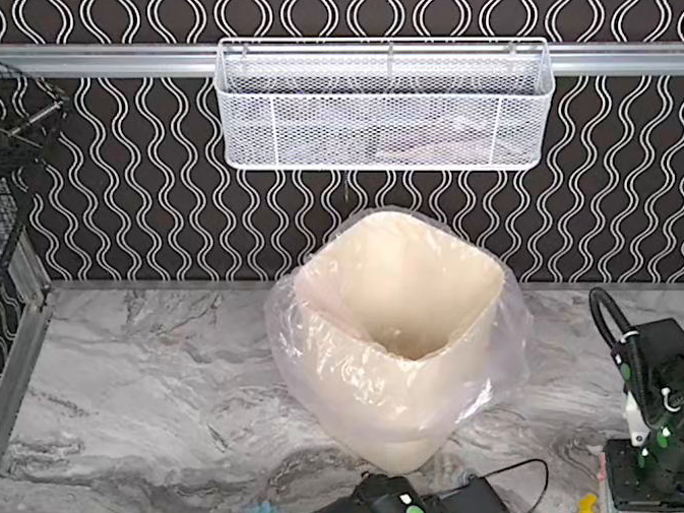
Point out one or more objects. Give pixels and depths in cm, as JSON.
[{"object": "white wire mesh basket", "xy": [365, 106], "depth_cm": 104.4}]
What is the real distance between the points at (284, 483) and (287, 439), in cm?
7.0
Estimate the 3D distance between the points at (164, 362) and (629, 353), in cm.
69.6
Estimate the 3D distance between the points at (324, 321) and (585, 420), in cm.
44.8
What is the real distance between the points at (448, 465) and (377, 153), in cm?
41.8
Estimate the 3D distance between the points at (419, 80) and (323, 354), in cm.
32.4
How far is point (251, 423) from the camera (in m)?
1.068
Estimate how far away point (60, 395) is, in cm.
109.0
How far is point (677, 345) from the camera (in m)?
0.666
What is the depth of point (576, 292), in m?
1.243
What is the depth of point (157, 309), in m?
1.208
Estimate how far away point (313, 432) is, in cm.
105.3
